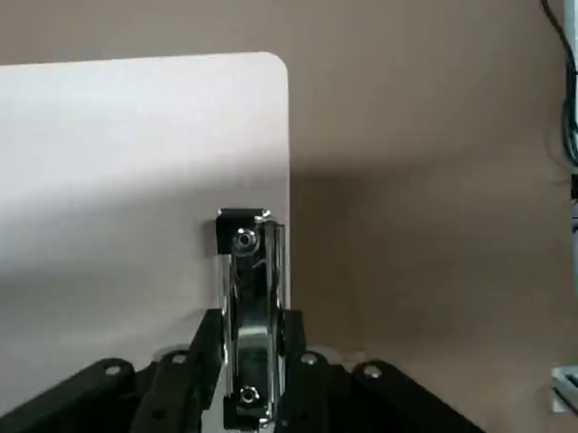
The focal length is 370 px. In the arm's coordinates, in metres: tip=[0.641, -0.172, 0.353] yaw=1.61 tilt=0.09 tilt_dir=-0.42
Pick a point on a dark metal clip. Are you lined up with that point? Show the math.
Dark metal clip: pixel (247, 305)
Spot straight below the gripper: (255, 329)
Offset right in the image ~ -0.002 m
Offset up in the image ~ 0.013 m
Image right, in the arm's axes = (cos(yaw), sin(yaw)) = (cos(1.61), sin(1.61)) = (-0.039, 0.999)
Image up, in the arm's axes = (-sin(yaw), cos(yaw)) = (-0.999, -0.039)
Move = offset right * image right + offset up * image up = -0.002 * (-0.039, 0.999) + 0.013 * (-0.999, -0.039) = (-0.013, -0.003) m
Goal = tip + move = (0.641, -0.172) + (-0.013, -0.003) = (0.628, -0.175) m
Length of the move = sqrt((-0.013)**2 + (-0.003)**2) = 0.013 m
Lined up (within 0.02 m)? 0.013 < 0.02, so yes
